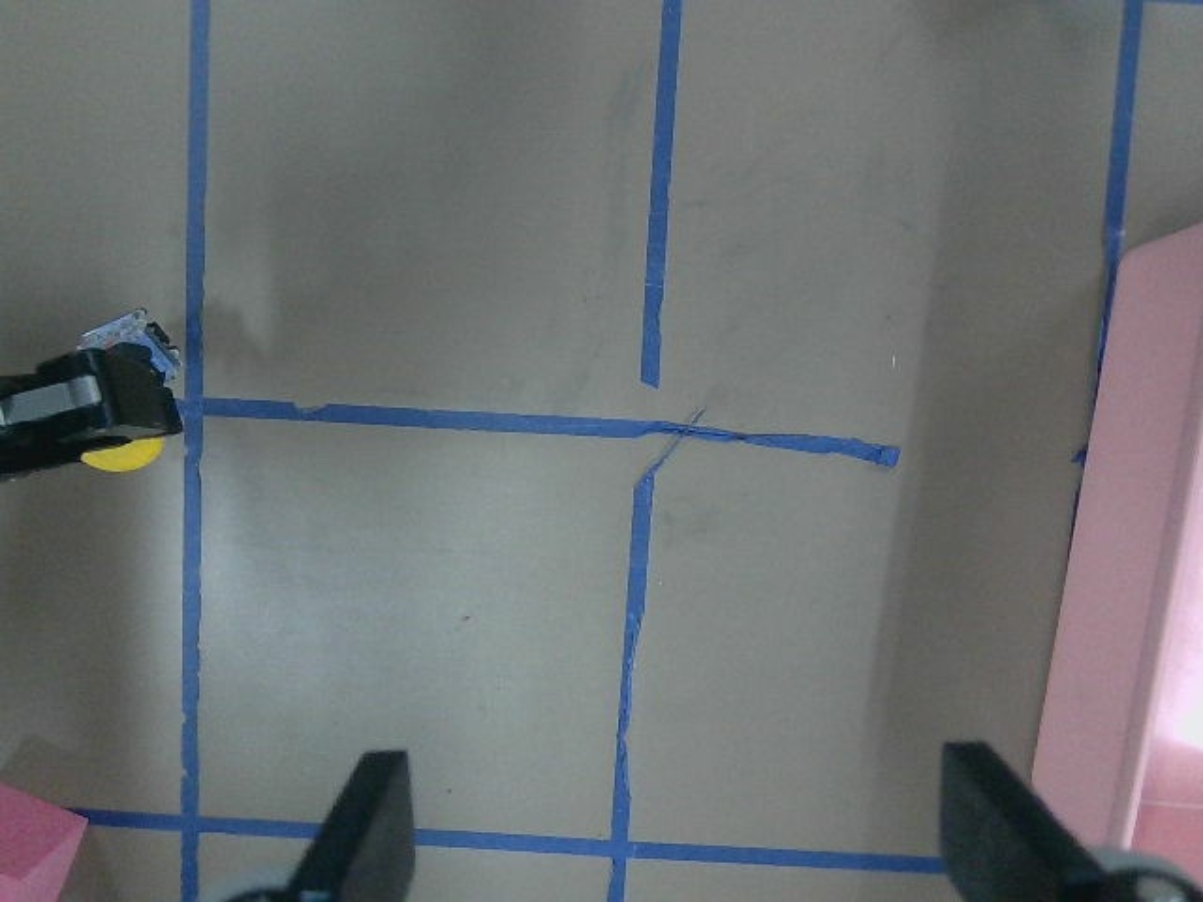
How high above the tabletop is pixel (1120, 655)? 7.0 centimeters
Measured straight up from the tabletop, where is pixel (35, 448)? 14.9 centimeters
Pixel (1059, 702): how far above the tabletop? 2.1 centimeters
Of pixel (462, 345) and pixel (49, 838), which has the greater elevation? pixel (49, 838)
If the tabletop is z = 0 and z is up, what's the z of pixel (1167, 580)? 9.6 centimeters
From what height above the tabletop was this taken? 46.8 centimeters
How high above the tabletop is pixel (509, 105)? 0.0 centimeters
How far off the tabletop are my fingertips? 31.6 centimeters
